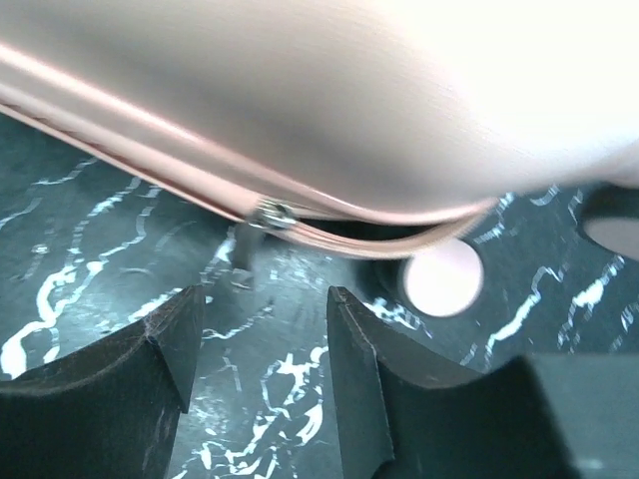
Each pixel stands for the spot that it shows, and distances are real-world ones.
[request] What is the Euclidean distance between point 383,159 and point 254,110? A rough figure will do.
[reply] About 35 millimetres apart.
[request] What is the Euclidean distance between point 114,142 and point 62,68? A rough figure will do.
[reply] About 27 millimetres apart.
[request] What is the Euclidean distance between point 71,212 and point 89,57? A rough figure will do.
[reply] About 163 millimetres apart.
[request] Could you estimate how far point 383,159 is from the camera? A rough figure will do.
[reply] That's 110 millimetres.
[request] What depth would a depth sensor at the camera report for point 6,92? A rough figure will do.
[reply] I'd estimate 135 millimetres.
